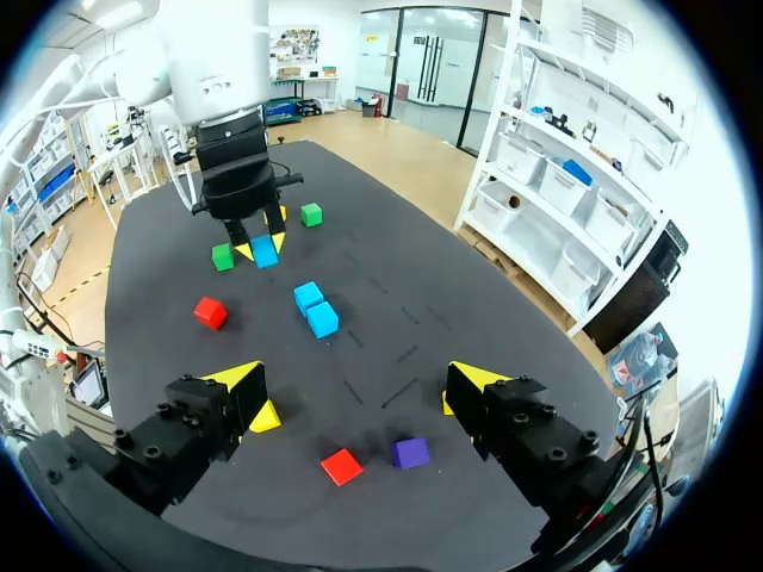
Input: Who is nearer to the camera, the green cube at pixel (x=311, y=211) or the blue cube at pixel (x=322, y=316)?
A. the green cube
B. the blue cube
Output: B
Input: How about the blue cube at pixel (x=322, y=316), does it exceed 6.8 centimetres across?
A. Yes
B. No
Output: B
